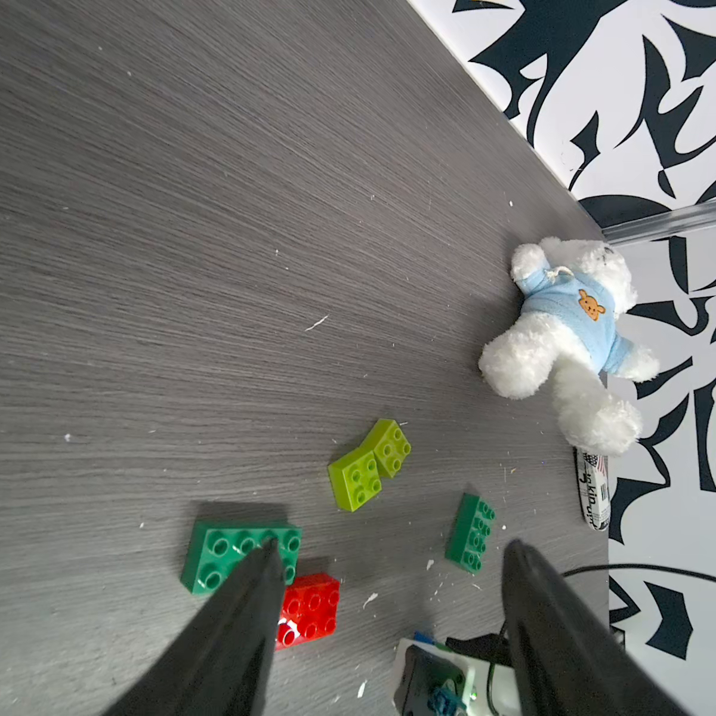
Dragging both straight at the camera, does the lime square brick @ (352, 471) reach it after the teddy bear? no
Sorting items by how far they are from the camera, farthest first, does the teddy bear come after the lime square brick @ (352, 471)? no
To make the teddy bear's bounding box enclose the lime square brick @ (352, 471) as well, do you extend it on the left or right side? left
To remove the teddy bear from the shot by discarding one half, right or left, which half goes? right
